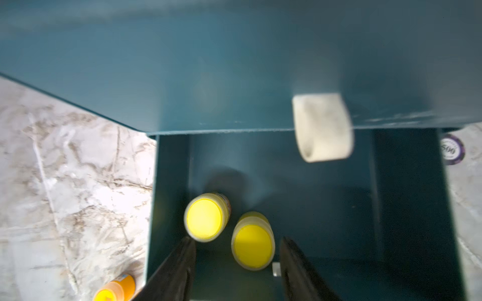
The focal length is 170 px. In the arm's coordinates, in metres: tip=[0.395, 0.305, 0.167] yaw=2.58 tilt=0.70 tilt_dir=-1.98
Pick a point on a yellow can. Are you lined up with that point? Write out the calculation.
Yellow can: pixel (253, 246)
Where the gripper would land, going straight down: (244, 231)
Offset right in the image ≈ 0.007 m
Offset up in the image ≈ -0.009 m
Image right, in the arm's axes = (cos(yaw), sin(yaw)) = (cos(2.58), sin(2.58)) = (-0.846, 0.533)
Image up, in the arm's axes = (-sin(yaw), cos(yaw)) = (-0.533, -0.846)
Move = offset right × image right + offset up × image up = 0.007 × (-0.846, 0.533) + (-0.009) × (-0.533, -0.846) = (-0.001, 0.011) m
Goal = tip + move = (0.395, 0.305) + (-0.001, 0.011) = (0.394, 0.316) m
Length of the move = √((-0.001)² + 0.011²) = 0.011 m
Lined up (within 0.02 m)? 0.011 < 0.02, so yes
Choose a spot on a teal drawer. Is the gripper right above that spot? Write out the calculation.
Teal drawer: pixel (362, 210)
Where the gripper would land, going straight down: (244, 231)
Offset right in the image ≈ 0.104 m
Offset up in the image ≈ 0.013 m
Image right, in the arm's axes = (cos(yaw), sin(yaw)) = (cos(2.58), sin(2.58)) = (-0.846, 0.533)
Image up, in the arm's axes = (-sin(yaw), cos(yaw)) = (-0.533, -0.846)
Move = offset right × image right + offset up × image up = 0.104 × (-0.846, 0.533) + 0.013 × (-0.533, -0.846) = (-0.095, 0.044) m
Goal = tip + move = (0.395, 0.305) + (-0.095, 0.044) = (0.300, 0.349) m
Length of the move = √((-0.095)² + 0.044²) = 0.105 m
Lined up (within 0.02 m)? 0.105 ≥ 0.02, so no
